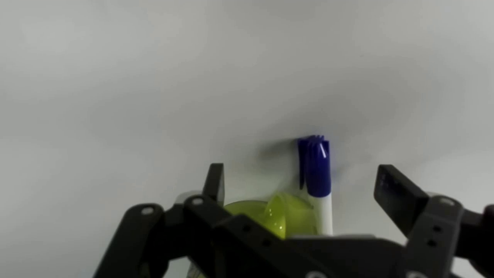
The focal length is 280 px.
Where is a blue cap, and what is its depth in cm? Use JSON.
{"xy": [314, 164], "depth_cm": 17.8}
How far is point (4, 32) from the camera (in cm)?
16.5
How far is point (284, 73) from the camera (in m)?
0.166
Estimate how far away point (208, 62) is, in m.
0.166
